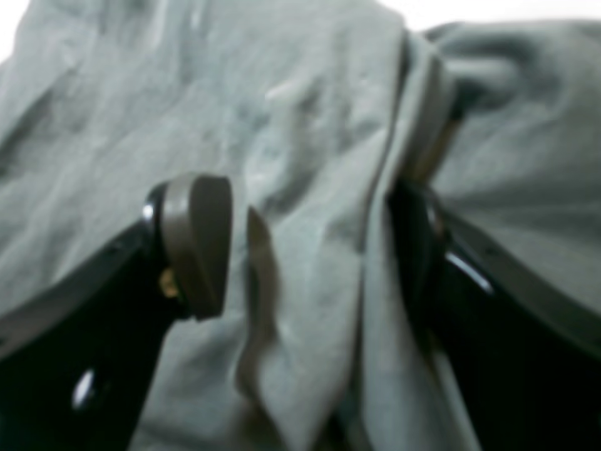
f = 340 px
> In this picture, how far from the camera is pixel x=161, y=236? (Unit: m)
0.08 m
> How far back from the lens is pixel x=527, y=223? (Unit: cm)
10 cm
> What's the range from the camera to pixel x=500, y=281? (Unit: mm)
63 mm
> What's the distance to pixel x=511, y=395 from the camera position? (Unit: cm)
6 cm
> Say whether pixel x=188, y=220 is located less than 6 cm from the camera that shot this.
no
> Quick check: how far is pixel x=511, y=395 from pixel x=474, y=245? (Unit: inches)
1 in
